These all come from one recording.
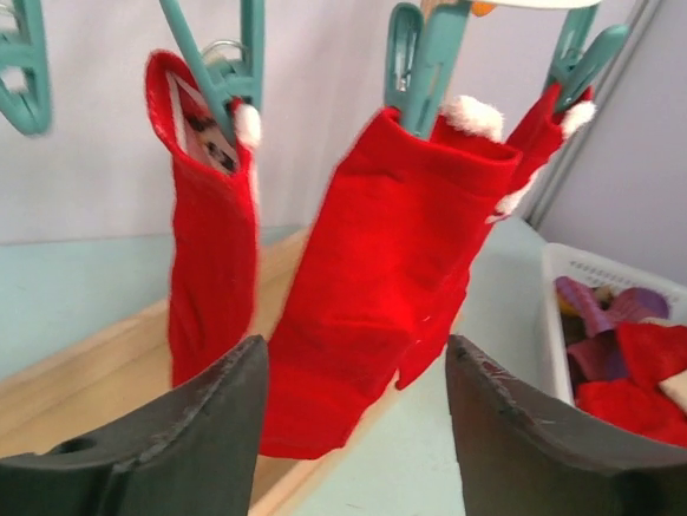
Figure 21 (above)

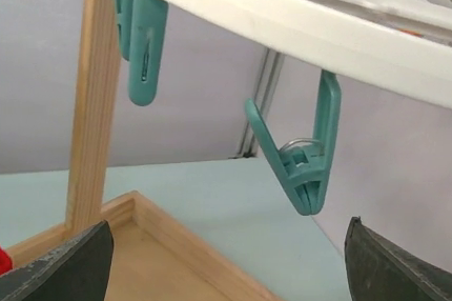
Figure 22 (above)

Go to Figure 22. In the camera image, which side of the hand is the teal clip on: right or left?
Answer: left
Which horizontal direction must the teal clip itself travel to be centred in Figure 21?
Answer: right
